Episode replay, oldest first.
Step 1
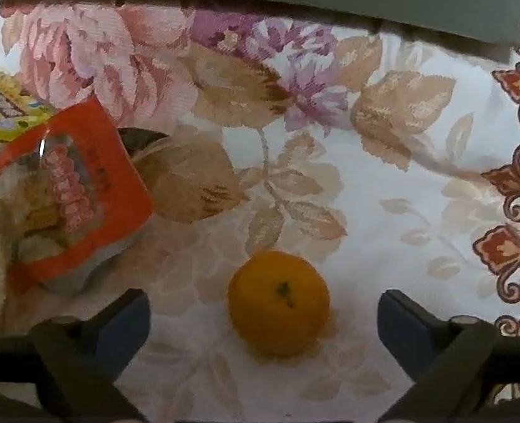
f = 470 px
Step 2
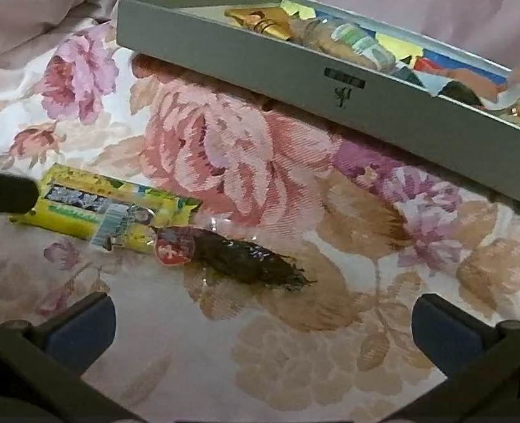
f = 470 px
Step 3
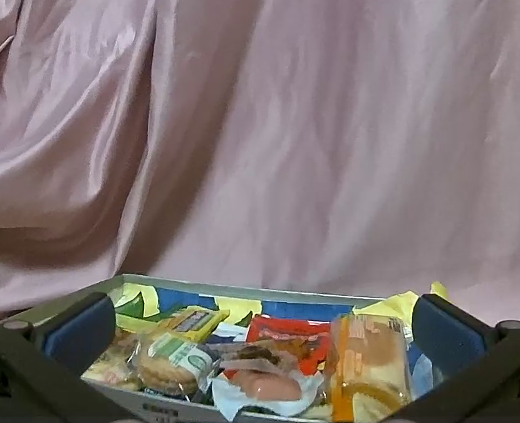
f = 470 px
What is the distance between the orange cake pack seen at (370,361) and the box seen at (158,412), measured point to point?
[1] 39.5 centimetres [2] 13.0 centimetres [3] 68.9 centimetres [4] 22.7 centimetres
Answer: [2] 13.0 centimetres
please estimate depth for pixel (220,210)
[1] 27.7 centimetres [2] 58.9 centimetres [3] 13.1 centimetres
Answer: [2] 58.9 centimetres
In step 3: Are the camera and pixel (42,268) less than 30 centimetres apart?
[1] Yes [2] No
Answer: [2] No
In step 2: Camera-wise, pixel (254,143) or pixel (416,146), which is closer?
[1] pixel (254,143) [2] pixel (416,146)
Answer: [2] pixel (416,146)
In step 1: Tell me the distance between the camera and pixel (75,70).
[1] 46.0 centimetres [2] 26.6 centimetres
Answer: [2] 26.6 centimetres
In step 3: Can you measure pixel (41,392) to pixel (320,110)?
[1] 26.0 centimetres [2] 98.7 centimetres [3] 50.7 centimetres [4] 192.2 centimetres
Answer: [3] 50.7 centimetres
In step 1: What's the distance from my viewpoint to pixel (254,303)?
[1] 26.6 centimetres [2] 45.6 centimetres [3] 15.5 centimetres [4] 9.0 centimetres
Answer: [3] 15.5 centimetres
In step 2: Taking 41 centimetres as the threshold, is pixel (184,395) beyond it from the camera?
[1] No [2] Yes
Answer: [1] No
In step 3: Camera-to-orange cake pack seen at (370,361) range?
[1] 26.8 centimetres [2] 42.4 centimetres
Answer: [1] 26.8 centimetres
